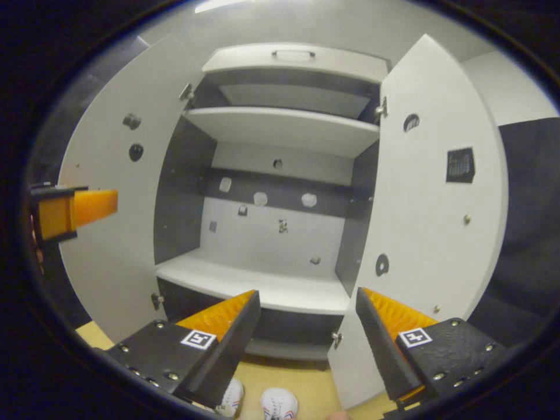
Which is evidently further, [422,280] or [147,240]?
[147,240]

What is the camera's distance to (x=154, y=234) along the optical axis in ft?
1.247

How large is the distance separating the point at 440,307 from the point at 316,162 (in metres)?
0.601

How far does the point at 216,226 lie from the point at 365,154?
0.564 meters

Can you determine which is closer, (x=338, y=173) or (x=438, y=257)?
(x=438, y=257)

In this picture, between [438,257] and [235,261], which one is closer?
[438,257]

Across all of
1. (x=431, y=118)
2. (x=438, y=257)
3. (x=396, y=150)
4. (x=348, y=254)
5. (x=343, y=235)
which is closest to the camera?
(x=438, y=257)

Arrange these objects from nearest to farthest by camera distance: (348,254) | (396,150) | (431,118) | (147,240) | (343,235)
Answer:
(431,118) < (396,150) < (147,240) < (348,254) < (343,235)

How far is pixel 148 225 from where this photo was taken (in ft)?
1.144

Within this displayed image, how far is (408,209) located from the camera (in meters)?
0.220

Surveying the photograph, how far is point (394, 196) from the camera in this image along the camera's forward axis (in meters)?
0.263

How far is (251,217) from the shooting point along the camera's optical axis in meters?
0.636

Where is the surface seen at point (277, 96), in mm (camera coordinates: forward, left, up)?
(536, 26, 442)

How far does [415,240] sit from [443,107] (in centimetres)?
20.7

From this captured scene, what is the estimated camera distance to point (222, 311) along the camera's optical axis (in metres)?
0.107

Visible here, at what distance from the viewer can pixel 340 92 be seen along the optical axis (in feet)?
1.449

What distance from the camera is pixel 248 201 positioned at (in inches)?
25.14

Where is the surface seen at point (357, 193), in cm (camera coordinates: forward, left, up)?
(52.7, -23.3, 5.6)

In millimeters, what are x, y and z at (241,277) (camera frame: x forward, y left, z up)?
(483, 111, -211)

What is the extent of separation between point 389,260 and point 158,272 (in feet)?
1.654

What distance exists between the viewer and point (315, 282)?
0.509 m

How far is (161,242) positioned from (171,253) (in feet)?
0.225

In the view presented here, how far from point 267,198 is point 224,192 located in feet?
0.519
